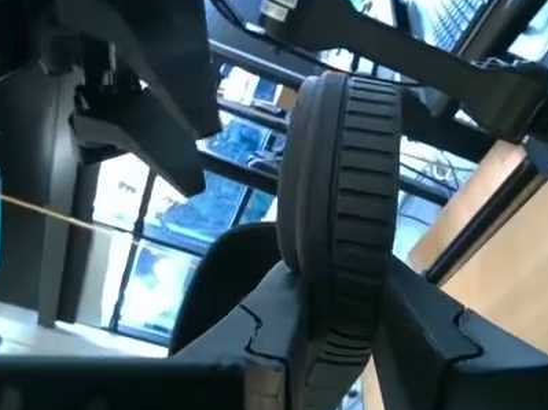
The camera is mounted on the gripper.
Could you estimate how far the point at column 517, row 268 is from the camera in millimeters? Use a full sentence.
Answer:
The depth of the point at column 517, row 268 is 383 millimetres.
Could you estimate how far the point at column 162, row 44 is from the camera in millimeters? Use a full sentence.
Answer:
The depth of the point at column 162, row 44 is 184 millimetres.
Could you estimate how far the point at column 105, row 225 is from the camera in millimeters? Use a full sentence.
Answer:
The depth of the point at column 105, row 225 is 3786 millimetres.
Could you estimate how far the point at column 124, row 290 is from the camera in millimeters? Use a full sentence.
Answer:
The depth of the point at column 124, row 290 is 4112 millimetres.
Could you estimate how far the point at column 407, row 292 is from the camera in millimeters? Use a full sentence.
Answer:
The depth of the point at column 407, row 292 is 79 millimetres.
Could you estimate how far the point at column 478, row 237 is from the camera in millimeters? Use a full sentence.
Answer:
The depth of the point at column 478, row 237 is 670 millimetres.
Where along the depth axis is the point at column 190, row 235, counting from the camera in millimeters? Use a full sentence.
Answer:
The depth of the point at column 190, row 235 is 3829 millimetres.
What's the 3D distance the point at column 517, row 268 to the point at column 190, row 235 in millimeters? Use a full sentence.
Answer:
Taking depth into account, the point at column 517, row 268 and the point at column 190, row 235 are 3573 millimetres apart.
